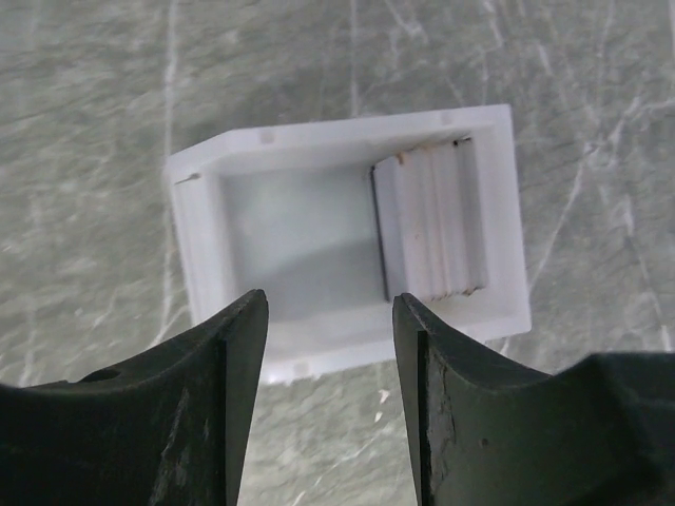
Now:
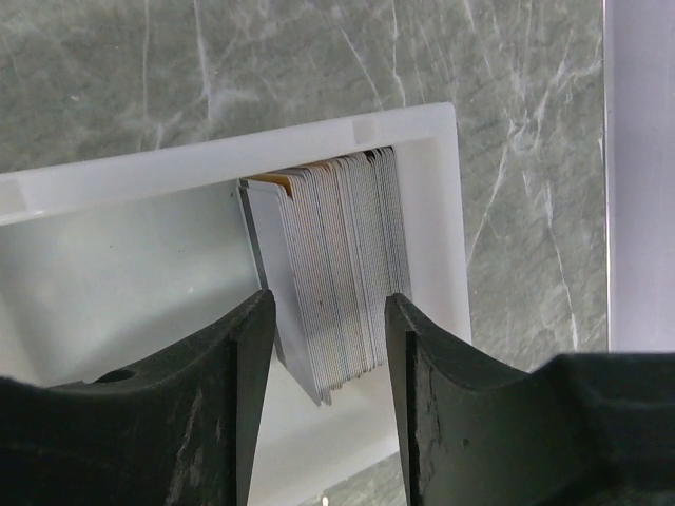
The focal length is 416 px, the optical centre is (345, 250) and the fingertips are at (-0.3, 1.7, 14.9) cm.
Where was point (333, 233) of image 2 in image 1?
[428, 197]
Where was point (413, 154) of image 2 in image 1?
[483, 142]
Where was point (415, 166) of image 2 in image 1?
[484, 151]
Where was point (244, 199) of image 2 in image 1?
[372, 180]
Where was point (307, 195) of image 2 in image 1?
[413, 168]
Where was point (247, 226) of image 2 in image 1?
[373, 202]
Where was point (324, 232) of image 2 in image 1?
[423, 200]
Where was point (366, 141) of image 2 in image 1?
[448, 124]
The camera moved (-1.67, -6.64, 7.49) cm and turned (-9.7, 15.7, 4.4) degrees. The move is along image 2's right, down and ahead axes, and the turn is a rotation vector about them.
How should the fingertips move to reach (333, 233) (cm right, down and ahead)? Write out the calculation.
Same point in image 1: (428, 197)
Lens distortion: small
With the camera's turn undone = (428, 197) rotated by (9.7, -15.7, -4.4) degrees = (306, 122)
Shift in y = 122 − 233 = -111 px
Pixels from centre = 122 − 250 = -128 px
Depth = (focal length × move down − pixels from centre × move ahead) / shift = (416 × (-6.64) − (-128) × 7.49) / (-111) = (-2762.24 − (-958.72)) / (-111) = -1803.52 / (-111) = 16.2 cm
Right of the camera = (x − centre x) × depth / focal length = (333 − 345) × 16.2 / 416 = -0.5 cm
Down from the camera = (y − centre y) × depth / focal length = (233 − 250) × 16.2 / 416 = -0.7 cm
From the fingertips = (right, down, depth) − fingertips = (-0.5, -0.7, 16.2) − (-0.3, 1.7, 14.9) = (-0.2, -2.4, 1.3) cm
Between the fingers? no
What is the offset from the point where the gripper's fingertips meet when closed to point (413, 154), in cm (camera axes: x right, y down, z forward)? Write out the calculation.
Same point in image 1: (483, 142)
Lens distortion: small
With the camera's turn undone = (483, 142) rotated by (9.7, -15.7, -4.4) degrees = (357, 64)
Shift in y = 64 − 154 = -90 px
Pixels from centre = 64 − 250 = -186 px
Depth = (focal length × move down − pixels from centre × move ahead) / shift = (416 × (-6.64) − (-186) × 7.49) / (-90) = (-2762.24 − (-1393.14)) / (-90) = -1369.1 / (-90) = 15.2 cm
Right of the camera = (x − centre x) × depth / focal length = (413 − 345) × 15.2 / 416 = 2.5 cm
Down from the camera = (y − centre y) × depth / focal length = (154 − 250) × 15.2 / 416 = -3.5 cm
From the fingertips = (right, down, depth) − fingertips = (2.5, -3.5, 15.2) − (-0.3, 1.7, 14.9) = (2.8, -5.2, 0.3) cm
Between the fingers? no
